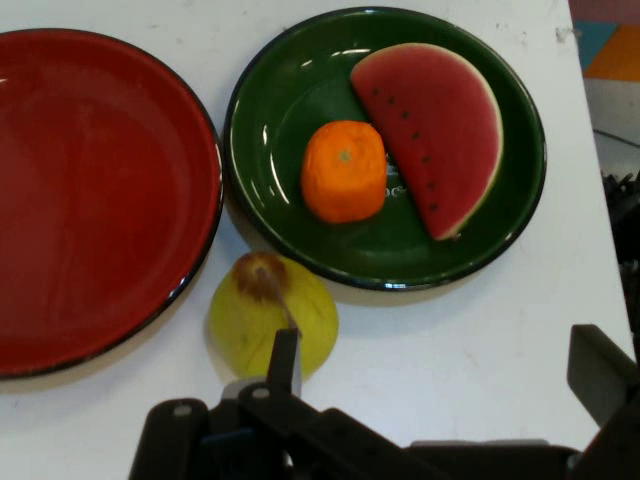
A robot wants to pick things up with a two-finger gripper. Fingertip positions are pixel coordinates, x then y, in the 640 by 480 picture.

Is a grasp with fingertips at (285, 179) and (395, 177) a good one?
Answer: Yes

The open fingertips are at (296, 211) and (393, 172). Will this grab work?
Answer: Yes

